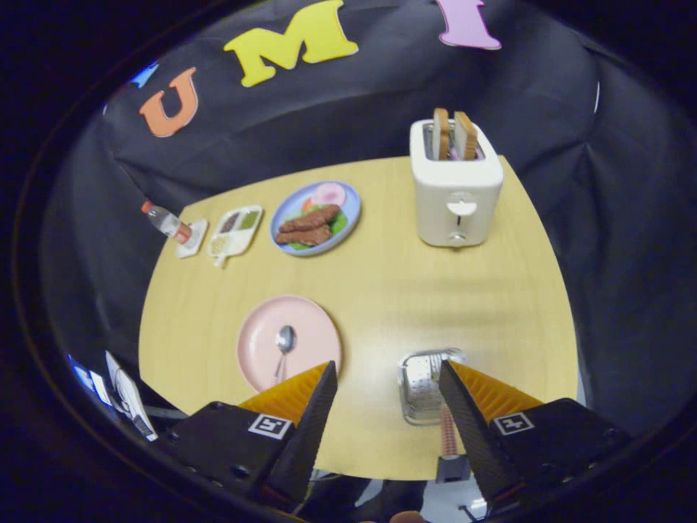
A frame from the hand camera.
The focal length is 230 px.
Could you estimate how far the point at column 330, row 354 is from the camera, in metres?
0.338 metres.
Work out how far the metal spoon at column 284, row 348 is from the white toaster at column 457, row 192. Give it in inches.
14.8 inches.
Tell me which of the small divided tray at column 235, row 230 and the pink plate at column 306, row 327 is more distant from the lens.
The small divided tray.
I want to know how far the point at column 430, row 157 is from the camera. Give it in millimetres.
323 millimetres.
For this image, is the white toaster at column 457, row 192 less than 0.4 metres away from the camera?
Yes.
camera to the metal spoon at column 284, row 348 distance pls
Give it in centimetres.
36.0 centimetres.
